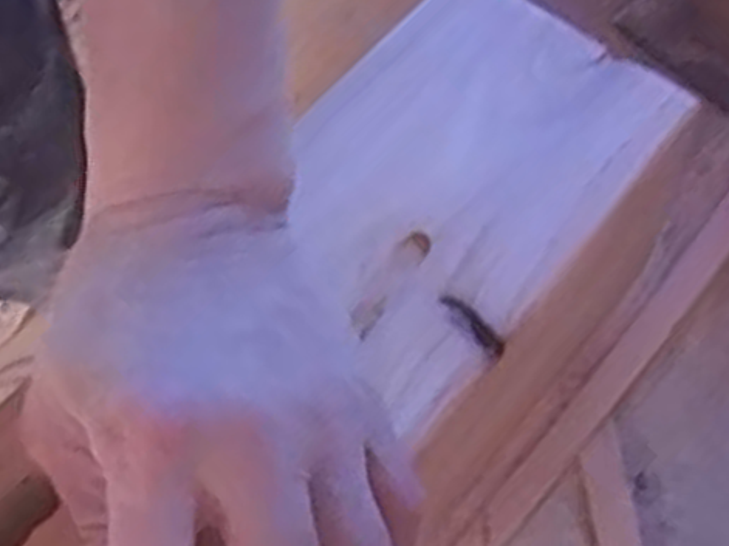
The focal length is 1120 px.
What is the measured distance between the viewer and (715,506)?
46.5cm

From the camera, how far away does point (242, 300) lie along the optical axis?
0.325 m

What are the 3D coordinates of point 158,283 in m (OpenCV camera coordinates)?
(-0.057, 0.003, 0.323)

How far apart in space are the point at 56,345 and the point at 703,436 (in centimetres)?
28.2

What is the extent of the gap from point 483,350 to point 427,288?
0.029 metres

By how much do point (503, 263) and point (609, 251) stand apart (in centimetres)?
13.8

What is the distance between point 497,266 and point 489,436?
0.362 feet

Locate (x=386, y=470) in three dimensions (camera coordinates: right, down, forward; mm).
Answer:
(7, 57, 331)

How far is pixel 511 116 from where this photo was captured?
16.54 inches

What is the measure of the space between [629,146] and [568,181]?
2.8 cm

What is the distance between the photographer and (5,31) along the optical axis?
1.945 feet

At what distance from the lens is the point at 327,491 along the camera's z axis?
0.312 meters

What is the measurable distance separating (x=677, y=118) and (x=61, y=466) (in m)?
0.247

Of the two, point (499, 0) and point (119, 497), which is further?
point (499, 0)

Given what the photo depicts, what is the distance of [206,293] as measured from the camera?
1.060ft

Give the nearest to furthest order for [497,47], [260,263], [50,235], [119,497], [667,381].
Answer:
[119,497]
[260,263]
[497,47]
[667,381]
[50,235]

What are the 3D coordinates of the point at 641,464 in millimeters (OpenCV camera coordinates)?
(117, 80, 471)

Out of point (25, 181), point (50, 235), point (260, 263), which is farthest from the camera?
point (50, 235)

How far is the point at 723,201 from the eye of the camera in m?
0.525

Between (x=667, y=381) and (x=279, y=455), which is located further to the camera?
(x=667, y=381)

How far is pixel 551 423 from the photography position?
478 millimetres

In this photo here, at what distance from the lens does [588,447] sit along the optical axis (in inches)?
18.63
